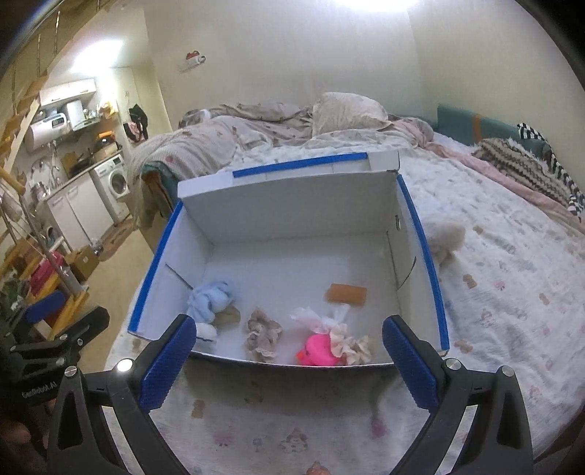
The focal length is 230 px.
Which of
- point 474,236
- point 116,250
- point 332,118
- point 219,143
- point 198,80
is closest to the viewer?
point 474,236

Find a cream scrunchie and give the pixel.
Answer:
(348, 345)

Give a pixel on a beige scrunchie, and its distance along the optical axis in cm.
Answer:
(263, 334), 28.8 cm

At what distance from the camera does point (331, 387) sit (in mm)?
231

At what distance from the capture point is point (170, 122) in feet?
4.724

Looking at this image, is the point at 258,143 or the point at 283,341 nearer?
the point at 283,341

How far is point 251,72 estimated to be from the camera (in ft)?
4.054

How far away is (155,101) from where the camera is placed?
8.607 ft

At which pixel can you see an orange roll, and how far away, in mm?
(346, 294), 301 mm

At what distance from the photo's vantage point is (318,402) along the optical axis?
21.9 cm

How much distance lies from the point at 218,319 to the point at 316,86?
1.688 metres

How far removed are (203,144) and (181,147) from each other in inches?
5.48

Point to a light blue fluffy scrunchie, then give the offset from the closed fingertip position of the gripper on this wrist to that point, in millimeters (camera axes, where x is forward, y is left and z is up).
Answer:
(212, 298), offset (159, 108, -25)

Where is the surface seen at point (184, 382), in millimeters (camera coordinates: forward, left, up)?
(255, 151, -183)

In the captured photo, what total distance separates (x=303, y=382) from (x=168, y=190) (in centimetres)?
62.3

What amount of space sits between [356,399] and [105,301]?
5.588 ft

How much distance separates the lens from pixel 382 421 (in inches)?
7.16

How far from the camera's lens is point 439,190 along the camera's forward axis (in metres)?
0.538

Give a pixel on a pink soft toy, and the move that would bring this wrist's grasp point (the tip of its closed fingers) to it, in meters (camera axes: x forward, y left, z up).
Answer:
[316, 350], offset (0.110, -0.027, -0.075)

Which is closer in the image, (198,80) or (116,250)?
(198,80)

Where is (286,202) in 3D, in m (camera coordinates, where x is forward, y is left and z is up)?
(0.327, 0.007, 0.075)

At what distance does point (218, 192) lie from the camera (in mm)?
318
